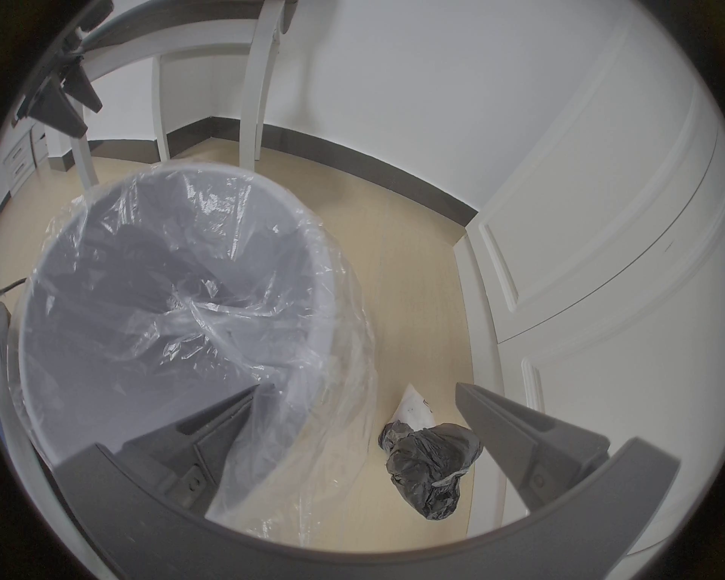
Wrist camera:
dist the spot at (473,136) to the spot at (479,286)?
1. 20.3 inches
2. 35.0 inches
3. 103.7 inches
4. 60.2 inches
1
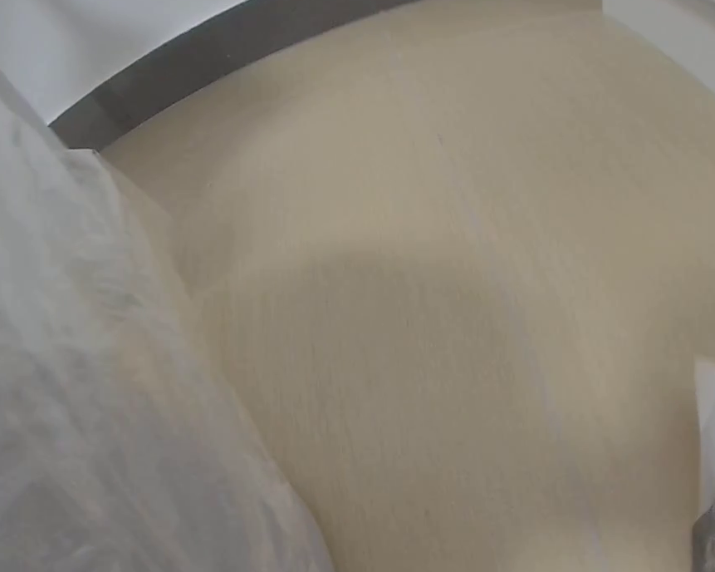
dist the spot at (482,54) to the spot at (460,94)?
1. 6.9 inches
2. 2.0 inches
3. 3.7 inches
3
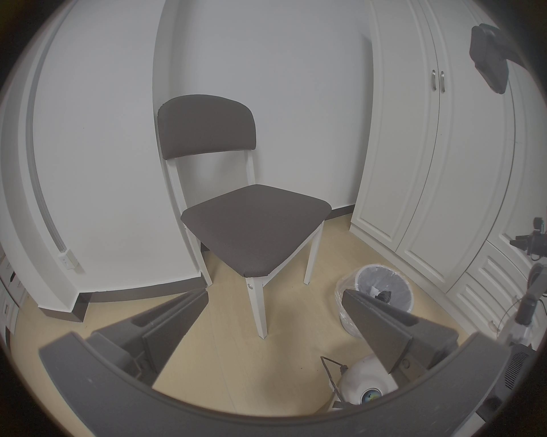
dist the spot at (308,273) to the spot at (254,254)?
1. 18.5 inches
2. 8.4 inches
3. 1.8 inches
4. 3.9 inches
1
